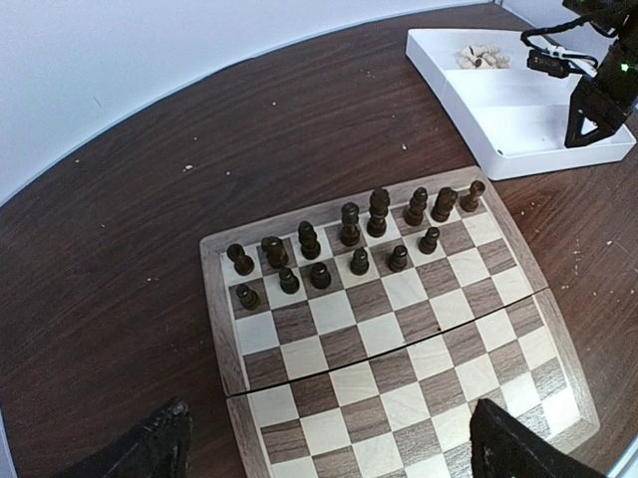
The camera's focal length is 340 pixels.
What's the distance from my viewpoint to the spot at column 540, row 119? Give it in centimeters. No need to be exact. 38 cm
depth of the spot at column 139, row 358
Give it in centimeters. No need to be exact. 27 cm
Who is nearer to the camera, the spot at column 351, row 141 or the spot at column 456, row 31? the spot at column 351, row 141
Determine whether the spot at column 159, row 223 is positioned at a distance of less than 55 cm from the camera. yes
From the spot at column 540, row 119, how far is the spot at column 456, row 31? Give it in centimeters. No need to be exact. 20 cm
how far is the spot at column 139, row 358 from the spot at column 351, row 141 in real life
Give it in centimeters. No need to be exact. 32 cm
